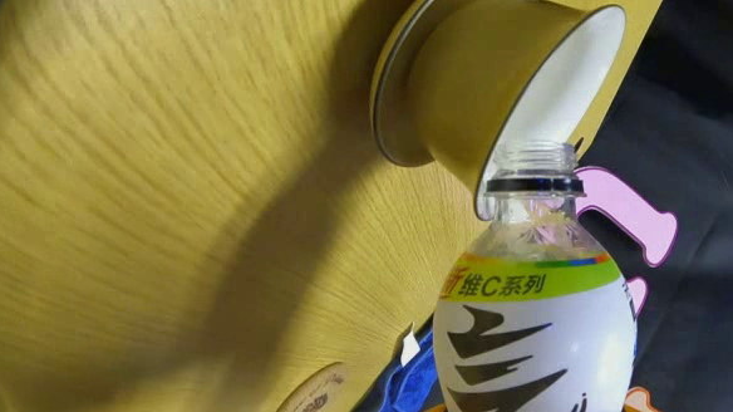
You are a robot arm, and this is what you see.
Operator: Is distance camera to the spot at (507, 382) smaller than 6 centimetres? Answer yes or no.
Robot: No
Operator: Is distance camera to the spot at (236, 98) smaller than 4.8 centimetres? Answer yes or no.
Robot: No
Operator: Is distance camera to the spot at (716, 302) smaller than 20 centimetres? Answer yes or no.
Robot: No
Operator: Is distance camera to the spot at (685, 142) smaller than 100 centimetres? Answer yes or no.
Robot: Yes
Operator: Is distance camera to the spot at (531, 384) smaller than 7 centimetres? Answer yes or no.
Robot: No
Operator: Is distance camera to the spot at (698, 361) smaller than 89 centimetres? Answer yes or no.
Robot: Yes
